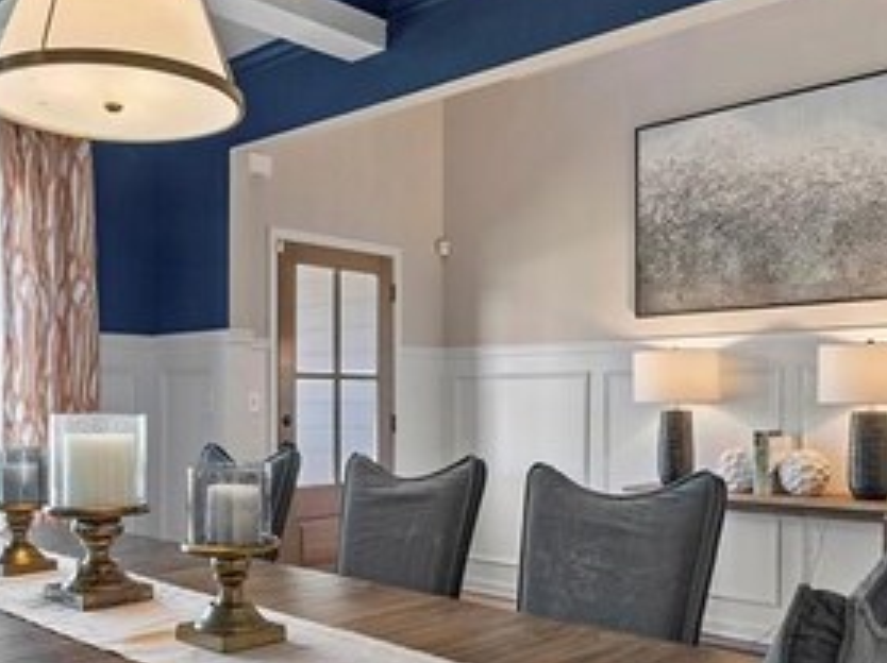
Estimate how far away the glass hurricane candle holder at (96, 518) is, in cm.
188.8
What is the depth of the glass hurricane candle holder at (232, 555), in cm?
161.1
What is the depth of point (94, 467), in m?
1.868
